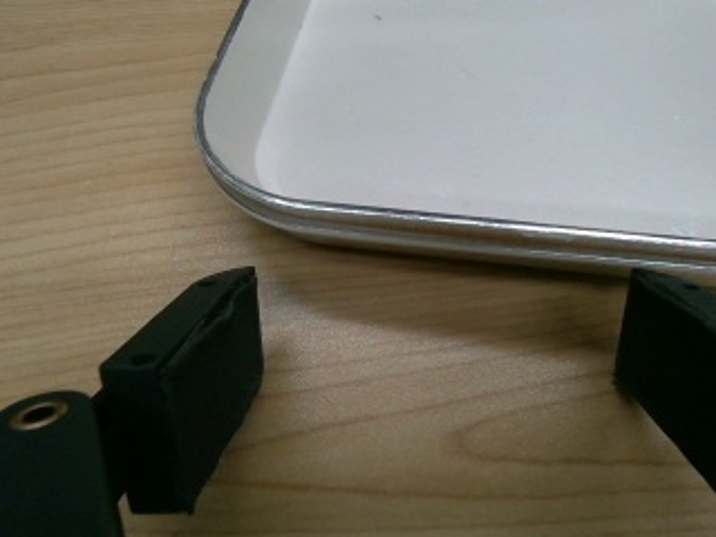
Operator: At which pixel can you see a white tray, and how far away, in millimeters? Answer in JSON.
Robot: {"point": [544, 124], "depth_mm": 126}
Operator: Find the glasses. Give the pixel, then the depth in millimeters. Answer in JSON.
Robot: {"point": null, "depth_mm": null}
